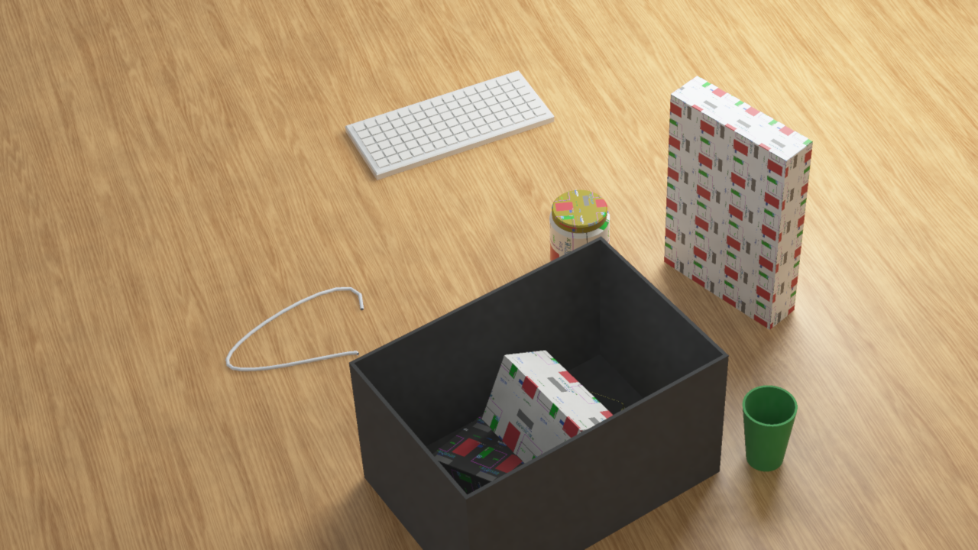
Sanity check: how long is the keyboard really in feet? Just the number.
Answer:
1.0
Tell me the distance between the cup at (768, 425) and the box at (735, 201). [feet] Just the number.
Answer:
1.1
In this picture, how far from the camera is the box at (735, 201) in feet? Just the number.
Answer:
8.1
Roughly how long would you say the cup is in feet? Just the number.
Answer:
0.4
